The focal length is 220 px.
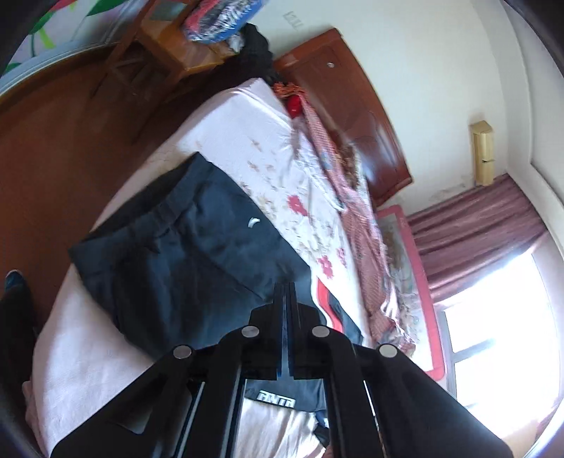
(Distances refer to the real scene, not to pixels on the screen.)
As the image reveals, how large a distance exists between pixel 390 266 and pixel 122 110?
2205mm

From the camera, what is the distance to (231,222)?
346 millimetres

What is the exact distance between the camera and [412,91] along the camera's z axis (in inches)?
52.77

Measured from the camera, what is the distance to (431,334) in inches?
46.69

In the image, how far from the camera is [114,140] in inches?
25.73

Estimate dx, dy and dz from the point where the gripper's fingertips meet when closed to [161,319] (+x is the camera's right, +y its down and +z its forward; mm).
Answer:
(-128, 54, 63)

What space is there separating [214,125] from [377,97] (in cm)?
164.2

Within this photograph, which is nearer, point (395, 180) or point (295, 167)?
point (295, 167)

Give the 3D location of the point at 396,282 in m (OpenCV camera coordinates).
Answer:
(0.972, 0.385, 1.629)

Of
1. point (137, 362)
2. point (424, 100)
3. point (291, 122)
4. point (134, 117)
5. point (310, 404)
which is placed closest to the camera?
point (137, 362)

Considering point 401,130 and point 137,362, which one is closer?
point 137,362

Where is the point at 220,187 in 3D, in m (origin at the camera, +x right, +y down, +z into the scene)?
(-0.105, -0.084, 0.354)

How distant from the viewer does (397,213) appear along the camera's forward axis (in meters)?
1.999

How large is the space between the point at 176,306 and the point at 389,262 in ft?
6.233

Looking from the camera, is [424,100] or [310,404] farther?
[424,100]

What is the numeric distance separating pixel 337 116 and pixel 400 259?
1.349 metres

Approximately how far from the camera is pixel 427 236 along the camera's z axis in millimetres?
2184

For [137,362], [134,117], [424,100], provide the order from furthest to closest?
[424,100] > [134,117] > [137,362]

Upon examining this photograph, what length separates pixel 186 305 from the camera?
0.760ft

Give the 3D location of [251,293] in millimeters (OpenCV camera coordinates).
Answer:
(-48, 88, 325)

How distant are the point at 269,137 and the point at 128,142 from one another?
64.1cm

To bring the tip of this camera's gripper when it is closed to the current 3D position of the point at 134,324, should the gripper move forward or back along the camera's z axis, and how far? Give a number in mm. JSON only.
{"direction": "forward", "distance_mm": 41}

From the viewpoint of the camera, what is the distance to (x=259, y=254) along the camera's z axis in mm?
369

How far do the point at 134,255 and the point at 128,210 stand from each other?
62 mm

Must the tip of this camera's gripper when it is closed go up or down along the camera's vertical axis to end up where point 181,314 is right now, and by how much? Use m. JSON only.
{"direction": "down", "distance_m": 0.055}

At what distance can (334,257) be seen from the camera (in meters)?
0.837

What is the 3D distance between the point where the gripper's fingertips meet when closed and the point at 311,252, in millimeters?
540
